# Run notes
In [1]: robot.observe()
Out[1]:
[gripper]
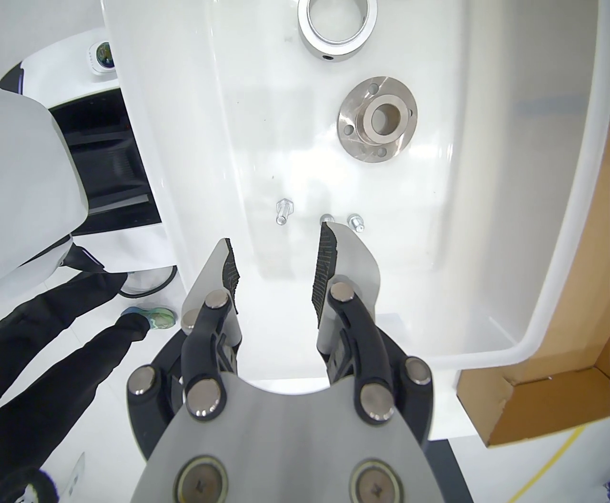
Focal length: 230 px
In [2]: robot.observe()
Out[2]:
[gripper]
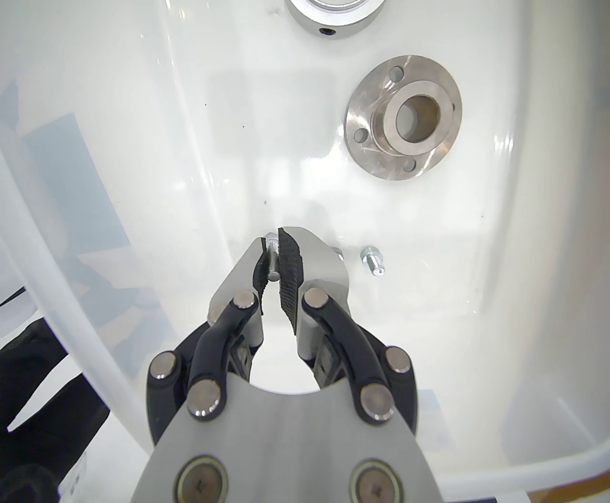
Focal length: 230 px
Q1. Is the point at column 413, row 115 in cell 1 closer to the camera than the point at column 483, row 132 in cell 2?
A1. no

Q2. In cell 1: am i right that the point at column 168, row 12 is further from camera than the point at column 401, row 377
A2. yes

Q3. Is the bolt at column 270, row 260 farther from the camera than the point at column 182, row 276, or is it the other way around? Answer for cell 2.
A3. the point at column 182, row 276

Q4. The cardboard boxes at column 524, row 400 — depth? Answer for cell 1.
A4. approximately 18.6 centimeters

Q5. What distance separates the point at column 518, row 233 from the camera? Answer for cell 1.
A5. approximately 16.3 centimeters

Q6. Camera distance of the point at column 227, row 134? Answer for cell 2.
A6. approximately 12.8 centimeters

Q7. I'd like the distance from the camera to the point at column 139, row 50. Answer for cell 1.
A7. approximately 15.7 centimeters

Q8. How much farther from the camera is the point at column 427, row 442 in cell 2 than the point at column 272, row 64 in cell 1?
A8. 7.3 centimeters

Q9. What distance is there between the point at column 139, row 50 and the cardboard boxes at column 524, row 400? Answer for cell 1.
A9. approximately 43.3 centimeters

